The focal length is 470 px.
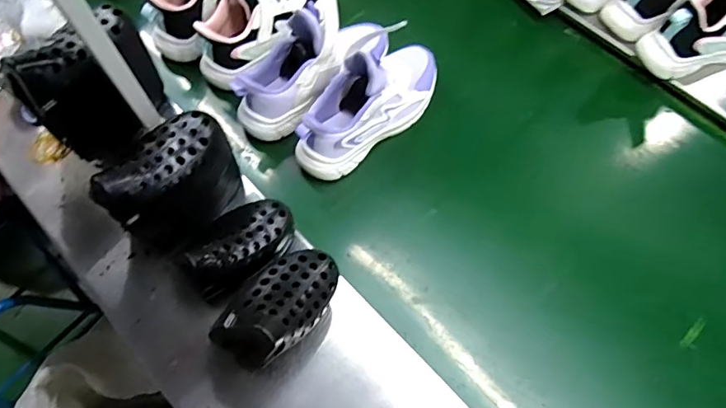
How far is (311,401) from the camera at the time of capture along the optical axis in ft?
1.736

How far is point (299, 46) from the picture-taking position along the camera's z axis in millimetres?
640

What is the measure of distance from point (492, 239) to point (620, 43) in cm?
39.3

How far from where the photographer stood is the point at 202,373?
1.769 ft

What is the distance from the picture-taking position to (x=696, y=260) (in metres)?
0.626

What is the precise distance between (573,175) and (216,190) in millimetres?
476

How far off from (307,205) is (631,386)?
1.515 feet

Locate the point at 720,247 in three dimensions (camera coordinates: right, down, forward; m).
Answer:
(0.477, 0.058, 0.634)

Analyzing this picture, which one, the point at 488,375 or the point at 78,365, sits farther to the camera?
the point at 78,365

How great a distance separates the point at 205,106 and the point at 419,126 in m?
0.383

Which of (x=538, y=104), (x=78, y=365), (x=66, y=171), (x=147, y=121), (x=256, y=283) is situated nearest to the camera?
(x=256, y=283)

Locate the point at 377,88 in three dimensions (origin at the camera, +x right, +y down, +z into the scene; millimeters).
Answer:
(18, -146, 596)

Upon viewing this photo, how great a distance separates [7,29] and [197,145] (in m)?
0.429

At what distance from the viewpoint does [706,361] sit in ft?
1.919

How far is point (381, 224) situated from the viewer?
64.9 cm

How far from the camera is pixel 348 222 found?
25.70 inches

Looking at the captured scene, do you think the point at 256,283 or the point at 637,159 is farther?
the point at 637,159

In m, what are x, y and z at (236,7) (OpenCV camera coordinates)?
(-0.182, -0.283, 0.672)

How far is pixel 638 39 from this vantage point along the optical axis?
28.31 inches

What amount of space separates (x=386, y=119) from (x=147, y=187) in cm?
32.6

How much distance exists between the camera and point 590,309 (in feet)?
1.934

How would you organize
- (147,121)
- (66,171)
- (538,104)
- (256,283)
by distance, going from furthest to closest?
1. (538,104)
2. (66,171)
3. (147,121)
4. (256,283)
